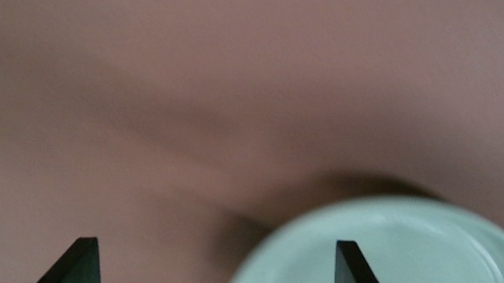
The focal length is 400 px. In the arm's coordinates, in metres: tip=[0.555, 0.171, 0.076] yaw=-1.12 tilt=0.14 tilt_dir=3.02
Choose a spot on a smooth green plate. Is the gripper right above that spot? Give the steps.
Smooth green plate: at (432, 249)
Spot straight below the gripper: (237, 172)
Offset right in the picture ≈ 0.116 m
Offset up in the picture ≈ -0.045 m
Picture right, in the arm's axes = (cos(yaw), sin(yaw)) = (cos(-1.12), sin(-1.12)) = (0.436, -0.900)
Picture up, in the arm's axes = (-sin(yaw), cos(yaw)) = (0.900, 0.436)
Move = offset right × picture right + offset up × picture up = 0.116 × (0.436, -0.900) + (-0.045) × (0.900, 0.436) = (0.010, -0.124) m
Target = tip + move = (0.555, 0.171) + (0.010, -0.124) = (0.565, 0.047) m
Length of the move = √(0.010² + (-0.124)²) = 0.124 m
Lined up (within 0.02 m)? 0.124 ≥ 0.02, so no
